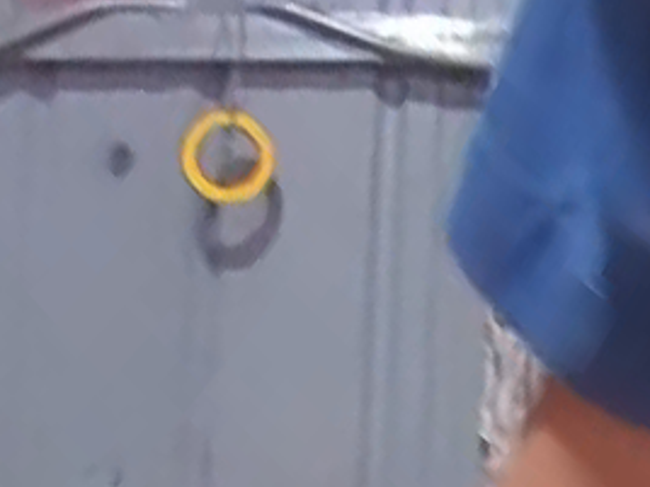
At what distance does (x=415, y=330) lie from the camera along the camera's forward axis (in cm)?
172.3

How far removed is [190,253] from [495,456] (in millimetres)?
515

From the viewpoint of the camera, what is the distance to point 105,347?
1.84 metres

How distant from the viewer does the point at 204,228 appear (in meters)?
1.79

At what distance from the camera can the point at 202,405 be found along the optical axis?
5.952 feet

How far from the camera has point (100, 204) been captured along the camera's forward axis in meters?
1.84

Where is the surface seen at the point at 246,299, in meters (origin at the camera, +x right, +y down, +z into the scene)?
(-0.106, 0.075, 1.894)

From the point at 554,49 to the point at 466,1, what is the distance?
150.1 cm

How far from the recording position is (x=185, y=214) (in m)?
1.84

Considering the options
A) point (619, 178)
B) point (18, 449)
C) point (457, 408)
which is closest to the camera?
point (619, 178)

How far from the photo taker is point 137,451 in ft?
6.34

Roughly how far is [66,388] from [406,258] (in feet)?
1.67

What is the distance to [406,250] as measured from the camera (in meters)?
1.74

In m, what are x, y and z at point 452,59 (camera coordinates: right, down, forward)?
(0.157, -0.227, 1.759)

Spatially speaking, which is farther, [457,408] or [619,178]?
[457,408]

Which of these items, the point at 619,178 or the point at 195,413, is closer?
the point at 619,178

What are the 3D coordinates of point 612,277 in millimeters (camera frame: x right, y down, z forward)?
(50, 6, 248)

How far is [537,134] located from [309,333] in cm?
161.7

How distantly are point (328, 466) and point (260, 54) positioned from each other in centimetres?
55.0

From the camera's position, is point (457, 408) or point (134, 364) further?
point (134, 364)

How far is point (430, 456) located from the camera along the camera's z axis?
169.4cm

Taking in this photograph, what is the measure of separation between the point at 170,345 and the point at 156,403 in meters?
0.13

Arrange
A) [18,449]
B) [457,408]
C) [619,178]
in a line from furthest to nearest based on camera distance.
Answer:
[18,449]
[457,408]
[619,178]
